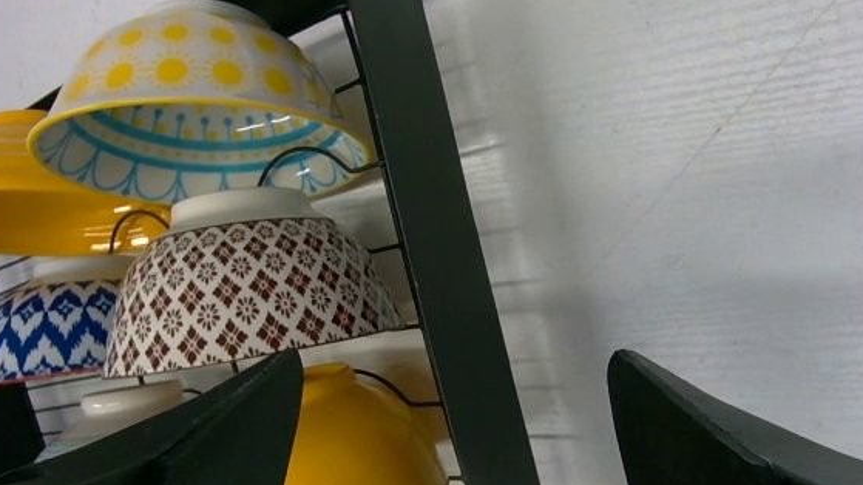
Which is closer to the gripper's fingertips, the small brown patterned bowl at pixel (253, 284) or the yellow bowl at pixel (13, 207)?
I'd say the small brown patterned bowl.

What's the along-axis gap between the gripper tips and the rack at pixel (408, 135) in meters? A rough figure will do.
Still 0.09 meters.

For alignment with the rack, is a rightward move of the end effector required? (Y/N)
N.

